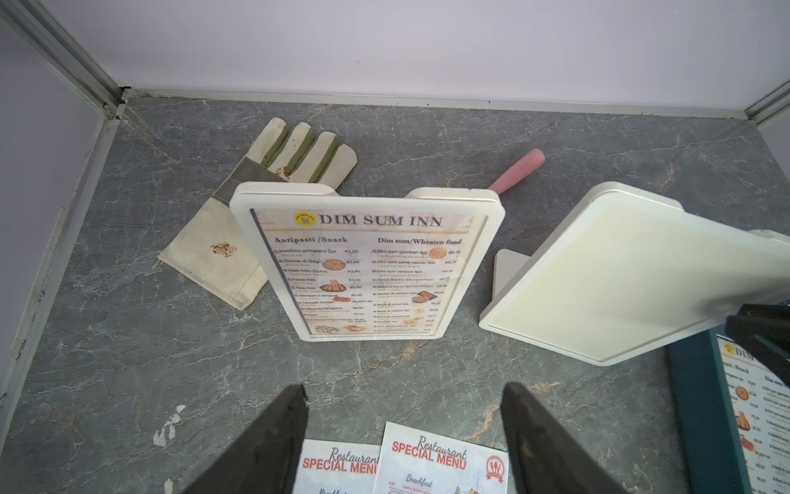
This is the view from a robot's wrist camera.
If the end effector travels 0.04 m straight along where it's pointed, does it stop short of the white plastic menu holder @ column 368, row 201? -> yes
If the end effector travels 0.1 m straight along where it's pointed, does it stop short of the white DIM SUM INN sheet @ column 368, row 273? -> yes
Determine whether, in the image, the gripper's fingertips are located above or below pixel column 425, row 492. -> above
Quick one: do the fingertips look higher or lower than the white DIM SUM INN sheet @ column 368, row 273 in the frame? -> lower
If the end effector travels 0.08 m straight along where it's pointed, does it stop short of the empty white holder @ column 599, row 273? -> yes
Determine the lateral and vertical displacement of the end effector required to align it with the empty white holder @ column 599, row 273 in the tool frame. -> 166 mm to the right, 37 mm down
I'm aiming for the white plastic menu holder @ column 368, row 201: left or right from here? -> left
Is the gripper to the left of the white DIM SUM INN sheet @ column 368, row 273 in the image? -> no
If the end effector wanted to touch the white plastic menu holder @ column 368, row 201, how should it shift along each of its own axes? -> 18 mm to the left, 34 mm up, 97 mm forward
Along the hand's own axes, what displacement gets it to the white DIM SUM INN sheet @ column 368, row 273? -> 24 mm to the left, 33 mm down, 127 mm forward
